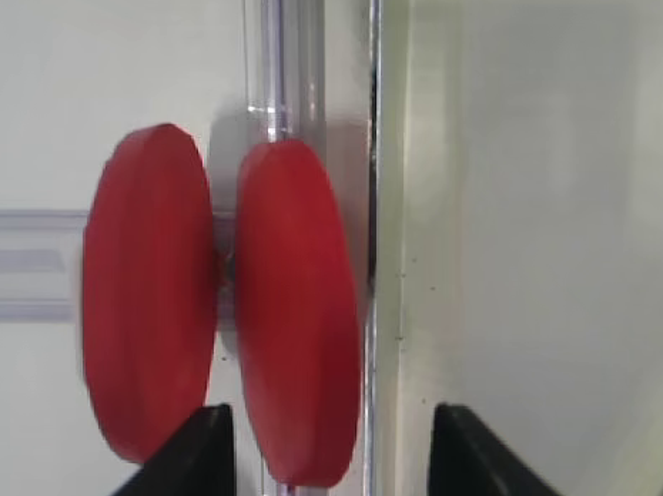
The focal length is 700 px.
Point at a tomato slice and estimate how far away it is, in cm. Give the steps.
Location: (295, 317)
Opposite edges: (277, 143), (315, 485)
Size in the image = sqrt((315 - 277)^2 + (485 - 143)^2) = 344 px
Real size: about 7.5 cm
Distance = focal length * real size / size in the image = 700 * 7.5 / 344 = 15.3 cm
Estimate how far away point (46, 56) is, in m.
0.202
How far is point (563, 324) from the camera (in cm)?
21.1
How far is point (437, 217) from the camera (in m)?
0.206
